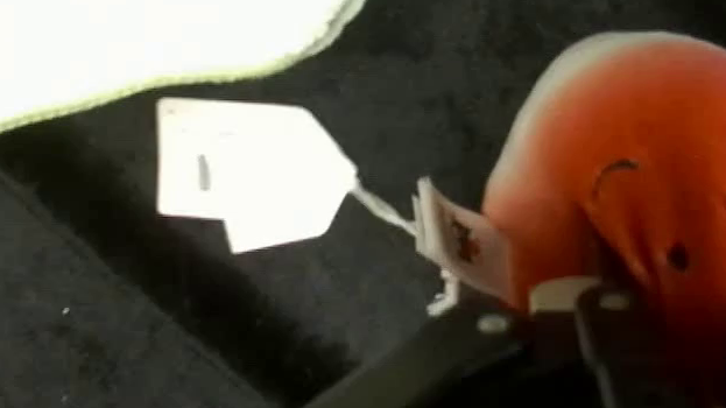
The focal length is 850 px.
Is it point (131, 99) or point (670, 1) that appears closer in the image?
point (670, 1)

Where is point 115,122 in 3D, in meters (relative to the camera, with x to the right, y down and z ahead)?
(-0.065, -0.022, 0.243)

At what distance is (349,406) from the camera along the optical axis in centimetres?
10.6

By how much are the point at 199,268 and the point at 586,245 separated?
5.45 inches

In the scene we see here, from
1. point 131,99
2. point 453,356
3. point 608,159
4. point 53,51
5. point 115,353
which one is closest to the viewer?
point 453,356

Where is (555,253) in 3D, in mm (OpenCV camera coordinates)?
(33, 9, 146)

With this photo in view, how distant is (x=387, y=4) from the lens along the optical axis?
0.222m

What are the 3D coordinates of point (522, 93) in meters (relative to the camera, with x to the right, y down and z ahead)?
(0.042, -0.029, 0.223)

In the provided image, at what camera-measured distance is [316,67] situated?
0.753 feet

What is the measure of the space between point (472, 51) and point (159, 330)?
0.394ft

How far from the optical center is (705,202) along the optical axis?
134 mm

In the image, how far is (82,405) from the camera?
0.271 m

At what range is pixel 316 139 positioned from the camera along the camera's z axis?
23.5 centimetres

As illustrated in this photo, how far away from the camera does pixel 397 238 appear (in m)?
0.240

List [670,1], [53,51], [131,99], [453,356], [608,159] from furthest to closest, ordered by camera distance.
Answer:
[131,99], [670,1], [53,51], [608,159], [453,356]

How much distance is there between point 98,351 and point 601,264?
0.172 m

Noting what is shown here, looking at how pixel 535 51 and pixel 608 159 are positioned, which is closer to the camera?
pixel 608 159

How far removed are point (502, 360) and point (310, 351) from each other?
144mm

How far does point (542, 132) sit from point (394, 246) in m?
0.097

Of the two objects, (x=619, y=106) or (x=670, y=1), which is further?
(x=670, y=1)

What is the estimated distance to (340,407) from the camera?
0.346 feet

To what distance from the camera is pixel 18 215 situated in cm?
25.5
